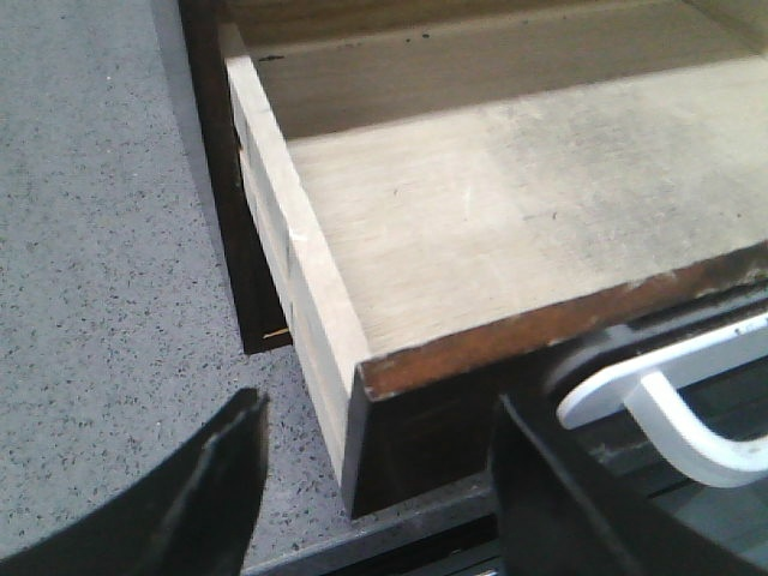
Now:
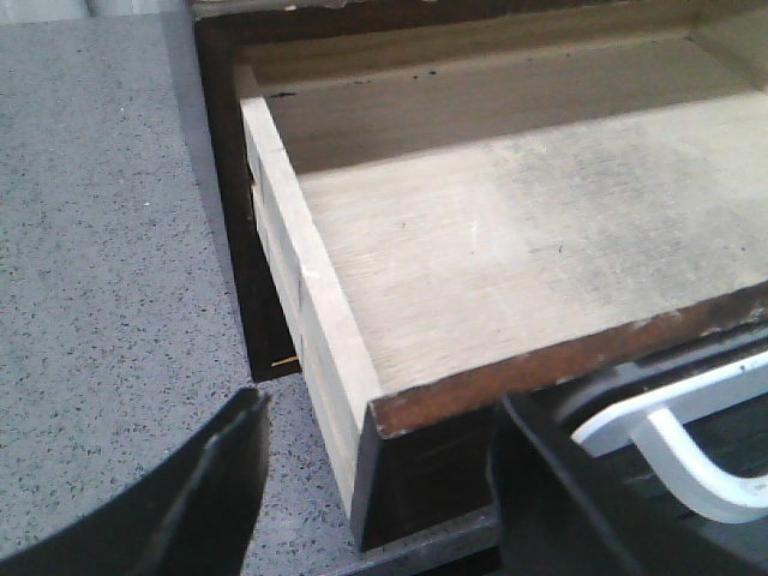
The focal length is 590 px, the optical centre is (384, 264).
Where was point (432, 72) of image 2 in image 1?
[425, 35]
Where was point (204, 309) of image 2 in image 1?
[195, 281]
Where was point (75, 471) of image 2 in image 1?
[66, 443]
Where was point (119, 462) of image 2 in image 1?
[111, 434]
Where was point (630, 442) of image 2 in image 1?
[622, 407]
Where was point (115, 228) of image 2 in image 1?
[103, 199]
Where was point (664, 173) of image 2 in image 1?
[660, 138]
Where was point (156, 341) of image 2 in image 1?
[147, 313]
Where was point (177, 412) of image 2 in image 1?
[168, 384]
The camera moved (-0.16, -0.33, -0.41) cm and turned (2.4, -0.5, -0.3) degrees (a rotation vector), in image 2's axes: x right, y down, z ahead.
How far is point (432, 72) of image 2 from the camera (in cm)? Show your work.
Same point in image 1: (425, 35)
Lens distortion: small
With the camera's turn undone = (425, 35) rotated by (-2.4, 0.5, 0.3) degrees = (431, 63)
Disparity in y = 63 − 72 = -9 px, too small to triangulate
Depth by eye ≈ 34.1 cm
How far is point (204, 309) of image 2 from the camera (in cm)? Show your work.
Same point in image 1: (195, 281)
Lens distortion: small
With the camera's turn undone = (195, 281) rotated by (-2.4, 0.5, 0.3) degrees = (200, 305)
Disparity in x = 200 − 204 = -4 px, too small to triangulate
Depth by eye ≈ 37.3 cm
